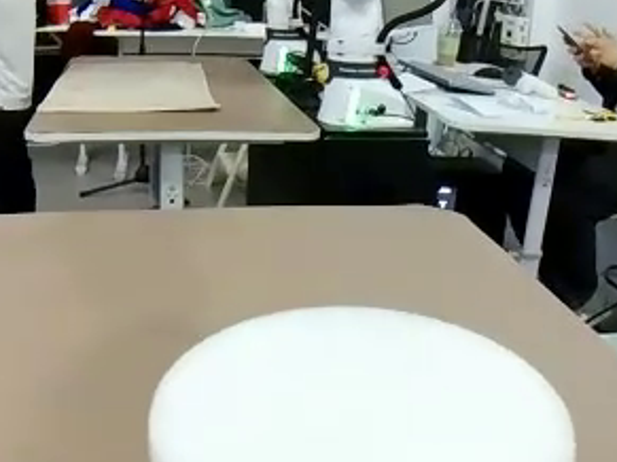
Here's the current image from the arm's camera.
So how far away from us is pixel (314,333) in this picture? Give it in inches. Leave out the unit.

4.6

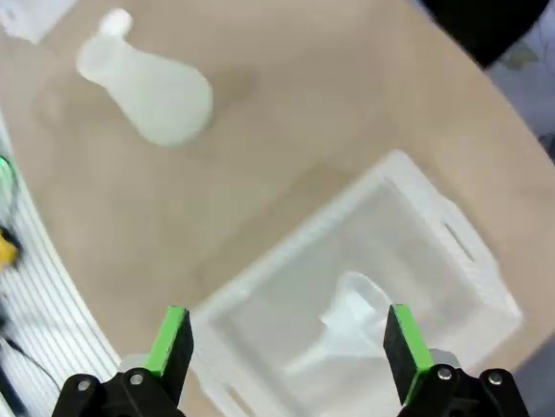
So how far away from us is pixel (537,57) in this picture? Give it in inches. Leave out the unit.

44.2

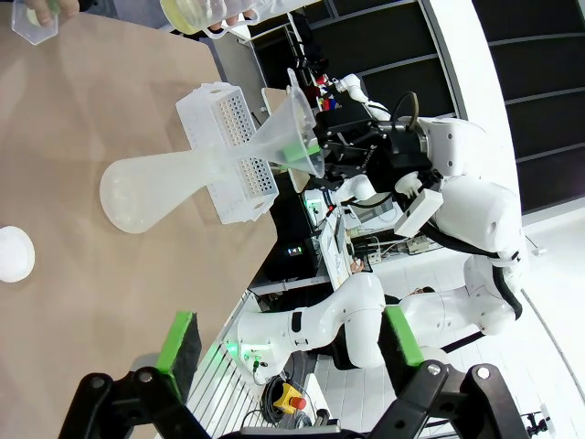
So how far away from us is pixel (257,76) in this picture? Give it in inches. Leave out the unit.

165.9

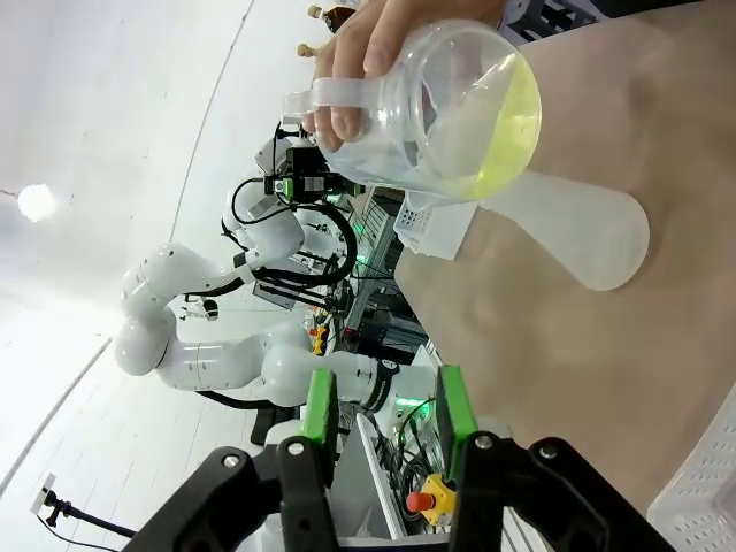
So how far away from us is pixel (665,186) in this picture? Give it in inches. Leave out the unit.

12.9

